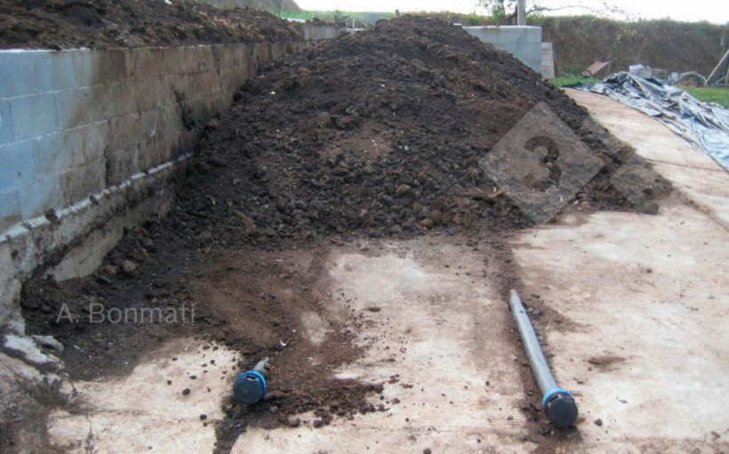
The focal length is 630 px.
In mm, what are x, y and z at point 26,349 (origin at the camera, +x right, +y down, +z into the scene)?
(-2030, 734, 3793)

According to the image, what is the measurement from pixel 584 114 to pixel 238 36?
248 inches

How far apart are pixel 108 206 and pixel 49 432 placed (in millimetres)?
2236

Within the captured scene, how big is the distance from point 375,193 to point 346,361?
2973mm

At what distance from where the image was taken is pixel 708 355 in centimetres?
407

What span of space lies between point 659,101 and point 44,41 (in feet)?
43.4

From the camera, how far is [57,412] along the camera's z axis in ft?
11.3

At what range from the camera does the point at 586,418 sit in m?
3.40

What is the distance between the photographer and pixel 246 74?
27.3ft

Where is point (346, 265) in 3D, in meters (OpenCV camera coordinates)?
(-0.16, 0.34, 5.51)

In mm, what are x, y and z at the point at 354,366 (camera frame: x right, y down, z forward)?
(-64, 866, 3934)

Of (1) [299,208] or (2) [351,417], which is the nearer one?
(2) [351,417]

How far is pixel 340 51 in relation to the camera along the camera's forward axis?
9383mm

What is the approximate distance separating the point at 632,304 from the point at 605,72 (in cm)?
2206

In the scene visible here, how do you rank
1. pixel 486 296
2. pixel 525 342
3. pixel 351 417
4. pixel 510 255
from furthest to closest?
pixel 510 255
pixel 486 296
pixel 525 342
pixel 351 417

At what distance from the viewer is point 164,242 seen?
567 cm

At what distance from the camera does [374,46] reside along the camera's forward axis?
9820 mm

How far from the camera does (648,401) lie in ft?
11.7

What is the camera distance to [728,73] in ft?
74.0

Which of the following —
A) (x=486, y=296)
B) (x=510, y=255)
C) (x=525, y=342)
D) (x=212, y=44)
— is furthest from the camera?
(x=212, y=44)

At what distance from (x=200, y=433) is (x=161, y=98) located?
3728 mm

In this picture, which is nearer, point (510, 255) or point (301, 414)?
point (301, 414)

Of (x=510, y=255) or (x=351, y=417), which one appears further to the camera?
(x=510, y=255)
